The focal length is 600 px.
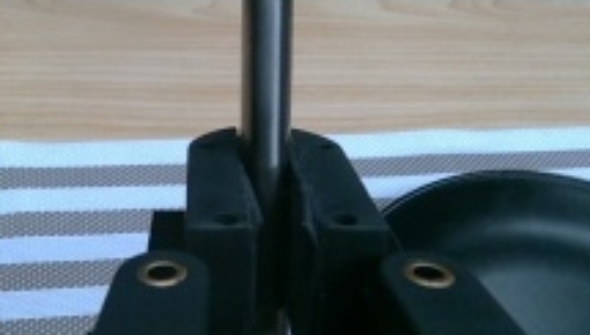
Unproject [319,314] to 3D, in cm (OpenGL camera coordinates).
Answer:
(0.3, -1.9, -8.1)

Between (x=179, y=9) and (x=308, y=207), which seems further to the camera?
(x=179, y=9)

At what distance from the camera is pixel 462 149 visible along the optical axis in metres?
0.306

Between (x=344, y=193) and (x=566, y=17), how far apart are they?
358 millimetres

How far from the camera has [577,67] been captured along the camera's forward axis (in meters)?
0.366

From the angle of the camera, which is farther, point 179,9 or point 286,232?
point 179,9

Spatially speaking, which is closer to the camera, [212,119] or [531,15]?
[212,119]

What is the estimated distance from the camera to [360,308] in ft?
0.268

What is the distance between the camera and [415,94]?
1.061 feet

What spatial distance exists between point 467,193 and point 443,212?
0.046ft

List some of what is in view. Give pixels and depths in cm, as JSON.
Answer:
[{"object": "utensil", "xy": [267, 34], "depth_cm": 9.1}]

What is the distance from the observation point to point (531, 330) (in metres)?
0.243

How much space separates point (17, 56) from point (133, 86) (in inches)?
2.39

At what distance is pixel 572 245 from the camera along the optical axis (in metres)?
0.264

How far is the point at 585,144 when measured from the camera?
327 millimetres

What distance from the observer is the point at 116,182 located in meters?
0.249

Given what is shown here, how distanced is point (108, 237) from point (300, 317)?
0.164 meters

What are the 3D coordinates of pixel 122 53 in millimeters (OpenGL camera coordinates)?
(-89, 59, -296)
